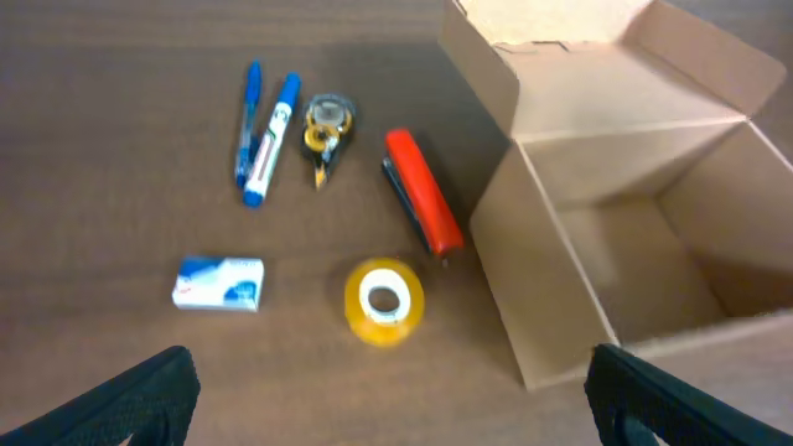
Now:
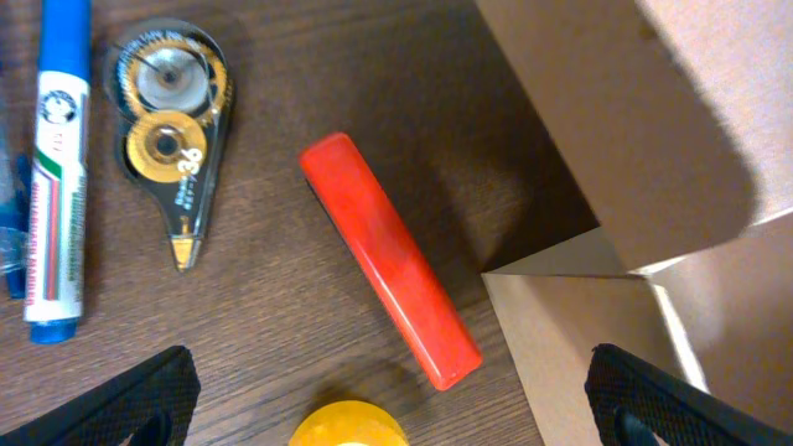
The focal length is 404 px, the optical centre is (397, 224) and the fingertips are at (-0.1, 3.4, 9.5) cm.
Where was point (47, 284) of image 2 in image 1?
[260, 174]
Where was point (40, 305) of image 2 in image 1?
[254, 181]
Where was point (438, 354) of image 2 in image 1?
[439, 229]
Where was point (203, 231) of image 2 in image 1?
[329, 175]
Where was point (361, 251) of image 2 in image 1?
[408, 172]
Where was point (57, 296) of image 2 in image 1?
[262, 180]
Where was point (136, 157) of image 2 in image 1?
[307, 139]
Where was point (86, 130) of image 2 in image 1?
[287, 127]
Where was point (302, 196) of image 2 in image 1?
[378, 172]
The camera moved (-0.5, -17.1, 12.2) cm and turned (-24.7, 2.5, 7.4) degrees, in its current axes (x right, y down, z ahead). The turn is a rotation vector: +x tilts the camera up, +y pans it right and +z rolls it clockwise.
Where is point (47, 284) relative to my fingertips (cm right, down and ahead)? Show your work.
In image 1: (260, 174)
Lens distortion: small
Without the rotation = (260, 174) rotated by (24.7, -2.5, -7.4) degrees = (198, -4)
Disparity in y = -4 - 284 = -288 px
Pixels from centre = -4 - 224 = -228 px
Depth = (focal length · move down - pixels from centre · move ahead) / disparity = (404 · (-17.1) - (-228) · 12.2) / (-288) = (-6908.4 - (-2781.6)) / (-288) = -4126.8 / (-288) = 14.3 cm
Right of the camera ≈ -12.6 cm
Down from the camera ≈ 2.2 cm
Offset = (right, down, depth) - fingertips = (-12.6, 2.2, 14.3) - (-0.1, 3.4, 9.5) = (-12.5, -1.2, 4.8) cm
Between the fingers? no
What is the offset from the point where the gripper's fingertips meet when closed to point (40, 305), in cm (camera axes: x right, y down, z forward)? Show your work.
In image 1: (254, 181)
Lens distortion: small
Without the rotation = (254, 181) rotated by (24.7, -2.5, -7.4) degrees = (193, 6)
Disparity in y = 6 - 305 = -299 px
Pixels from centre = 6 - 224 = -218 px
Depth = (focal length · move down - pixels from centre · move ahead) / disparity = (404 · (-17.1) - (-218) · 12.2) / (-299) = (-6908.4 - (-2659.6)) / (-299) = -4248.8 / (-299) = 14.2 cm
Right of the camera ≈ -12.8 cm
Down from the camera ≈ 2.9 cm
Offset = (right, down, depth) - fingertips = (-12.8, 2.9, 14.2) - (-0.1, 3.4, 9.5) = (-12.7, -0.5, 4.7) cm
Between the fingers? no
